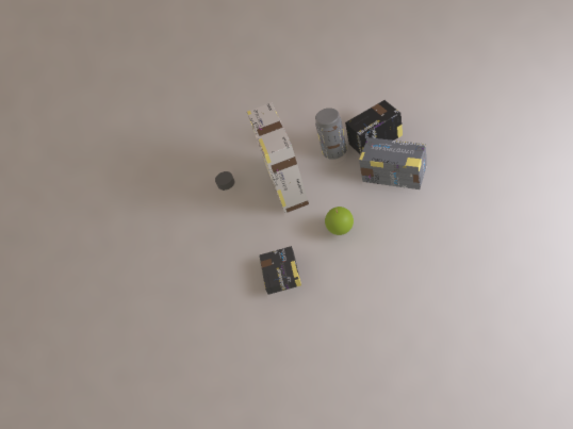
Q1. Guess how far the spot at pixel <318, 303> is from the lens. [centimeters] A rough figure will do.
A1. Somewhere near 112 centimetres.

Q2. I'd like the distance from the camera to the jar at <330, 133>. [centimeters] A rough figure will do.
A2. I'd estimate 128 centimetres.

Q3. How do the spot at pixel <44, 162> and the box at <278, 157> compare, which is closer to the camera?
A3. The box at <278, 157> is nearer the lens.

